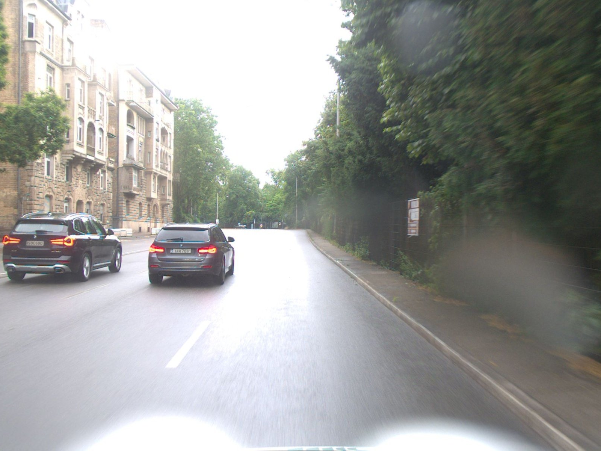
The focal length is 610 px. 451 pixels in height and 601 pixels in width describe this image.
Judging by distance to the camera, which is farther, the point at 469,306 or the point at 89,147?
the point at 89,147

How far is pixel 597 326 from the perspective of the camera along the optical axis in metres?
5.08

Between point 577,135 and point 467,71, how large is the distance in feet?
10.6

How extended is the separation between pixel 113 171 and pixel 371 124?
177ft

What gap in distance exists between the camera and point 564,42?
436 centimetres

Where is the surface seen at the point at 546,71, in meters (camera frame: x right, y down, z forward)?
(1.89, -1.13, 4.66)

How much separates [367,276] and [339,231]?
73.3 ft

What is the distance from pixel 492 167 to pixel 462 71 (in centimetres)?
257

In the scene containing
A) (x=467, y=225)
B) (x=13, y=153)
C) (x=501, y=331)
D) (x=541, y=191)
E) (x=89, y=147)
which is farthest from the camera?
(x=89, y=147)

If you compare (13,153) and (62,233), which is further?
(13,153)

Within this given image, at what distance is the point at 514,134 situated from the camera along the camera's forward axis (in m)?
5.72

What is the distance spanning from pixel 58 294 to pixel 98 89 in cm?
4905

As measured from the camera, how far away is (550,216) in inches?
254

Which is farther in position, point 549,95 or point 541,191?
point 541,191

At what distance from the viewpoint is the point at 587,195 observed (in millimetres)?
5642

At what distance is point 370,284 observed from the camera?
14.2 m

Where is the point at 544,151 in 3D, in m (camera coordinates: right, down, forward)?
(2.08, -0.60, 5.15)

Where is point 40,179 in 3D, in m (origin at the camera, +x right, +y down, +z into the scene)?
(-20.32, -3.41, 47.56)

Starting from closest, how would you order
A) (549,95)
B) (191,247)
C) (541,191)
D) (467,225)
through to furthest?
(549,95)
(541,191)
(467,225)
(191,247)

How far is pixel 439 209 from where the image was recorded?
12.4 meters

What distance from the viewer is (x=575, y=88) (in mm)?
4224

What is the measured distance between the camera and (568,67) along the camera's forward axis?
4428mm

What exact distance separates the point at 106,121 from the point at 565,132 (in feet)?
198
